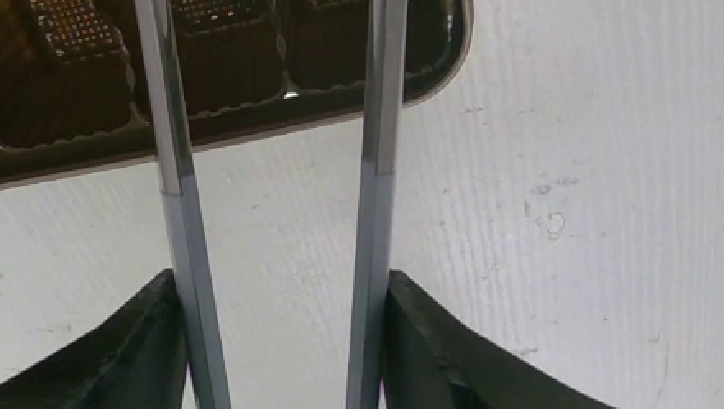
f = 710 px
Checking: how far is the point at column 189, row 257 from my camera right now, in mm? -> Roughly 130 mm.
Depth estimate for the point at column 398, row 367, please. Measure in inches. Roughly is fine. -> Roughly 4 in.
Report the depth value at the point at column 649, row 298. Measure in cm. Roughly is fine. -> Roughly 32 cm.
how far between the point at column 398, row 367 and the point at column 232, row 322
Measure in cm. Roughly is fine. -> Roughly 21 cm.
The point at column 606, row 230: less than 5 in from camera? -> No.
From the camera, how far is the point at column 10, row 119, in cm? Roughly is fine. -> Roughly 19 cm.
